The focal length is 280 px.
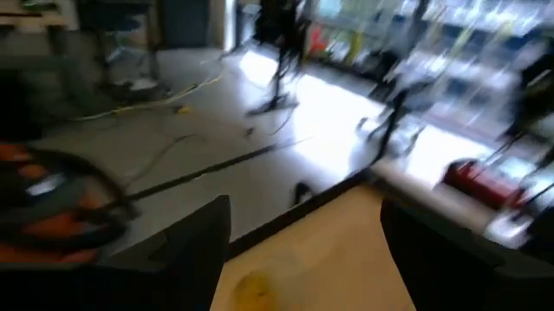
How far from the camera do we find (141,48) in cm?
353.5

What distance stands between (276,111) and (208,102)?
773mm

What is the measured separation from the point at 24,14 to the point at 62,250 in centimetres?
187.7

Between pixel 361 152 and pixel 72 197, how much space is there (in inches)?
88.90

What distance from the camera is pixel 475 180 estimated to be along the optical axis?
5.767 ft

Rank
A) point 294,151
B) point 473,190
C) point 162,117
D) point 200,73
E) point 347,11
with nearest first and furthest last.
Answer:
point 473,190 < point 294,151 < point 162,117 < point 347,11 < point 200,73

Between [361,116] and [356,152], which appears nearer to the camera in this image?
[356,152]

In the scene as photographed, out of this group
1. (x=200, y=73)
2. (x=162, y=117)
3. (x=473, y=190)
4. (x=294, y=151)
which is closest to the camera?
(x=473, y=190)

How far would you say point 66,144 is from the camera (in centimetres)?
219.0

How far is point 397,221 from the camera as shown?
9.2cm

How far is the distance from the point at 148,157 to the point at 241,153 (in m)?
0.728

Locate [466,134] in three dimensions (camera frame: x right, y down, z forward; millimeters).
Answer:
(1920, -210, 2794)

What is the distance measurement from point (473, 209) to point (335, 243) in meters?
0.407

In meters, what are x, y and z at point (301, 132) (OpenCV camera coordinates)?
(0.247, -0.237, 2.854)

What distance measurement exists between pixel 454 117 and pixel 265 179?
2.087m

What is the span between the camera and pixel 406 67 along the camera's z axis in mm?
2493

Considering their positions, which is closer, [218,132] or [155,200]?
[155,200]

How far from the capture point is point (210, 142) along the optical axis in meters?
2.491

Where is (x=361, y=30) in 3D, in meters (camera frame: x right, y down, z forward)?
(0.913, -1.340, 3.000)

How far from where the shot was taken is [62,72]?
7.790 feet

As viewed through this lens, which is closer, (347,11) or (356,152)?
(356,152)

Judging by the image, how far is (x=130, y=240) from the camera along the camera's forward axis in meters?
1.524

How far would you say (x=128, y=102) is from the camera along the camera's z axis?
2889 millimetres
